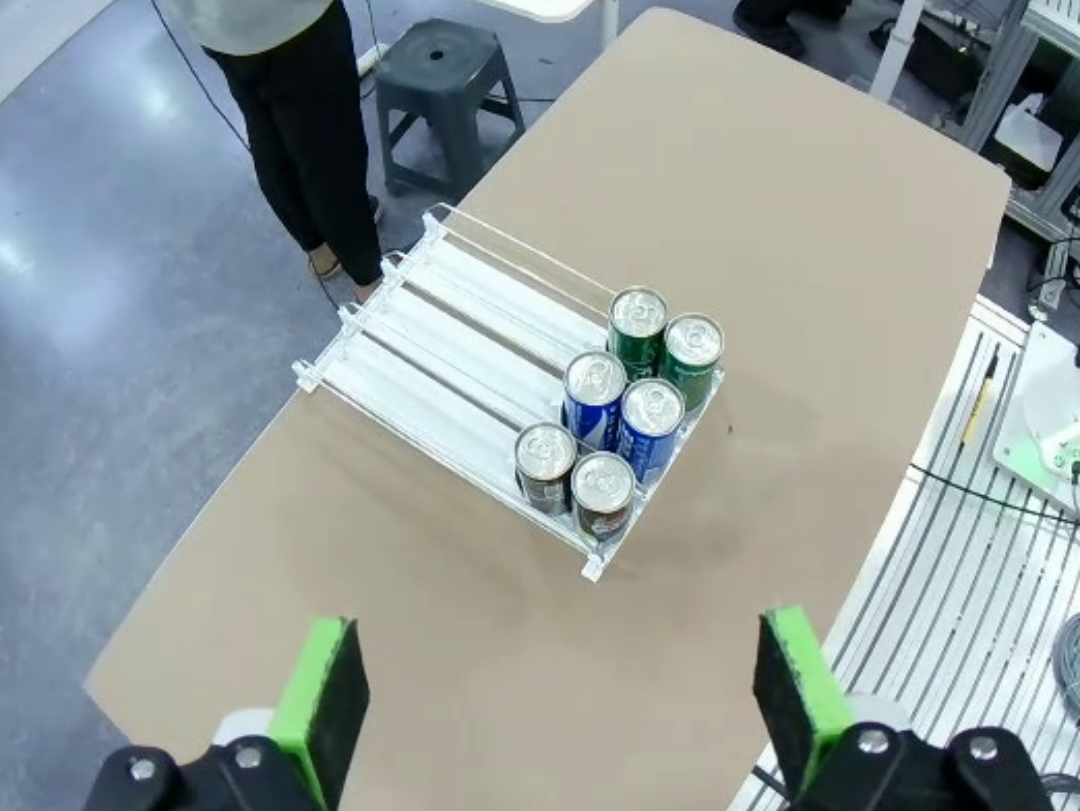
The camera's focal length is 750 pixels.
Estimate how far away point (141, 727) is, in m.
0.62
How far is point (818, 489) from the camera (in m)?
0.72
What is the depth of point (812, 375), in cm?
77.2
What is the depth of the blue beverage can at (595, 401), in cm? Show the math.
True span ≈ 4.3 cm
Edges: (565, 401), (617, 401)
Span in the image = 617 - 565 = 52 px
Distance = focal length × true span / span in the image = 750 × 4.3 / 52 = 62.0 cm
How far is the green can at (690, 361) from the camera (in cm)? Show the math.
True span ≈ 4.6 cm
Edges: (664, 358), (717, 365)
Span in the image = √((717 - 664)² + (365 - 358)²) = 53 px
Distance = focal length × true span / span in the image = 750 × 4.6 / 53 = 65.1 cm
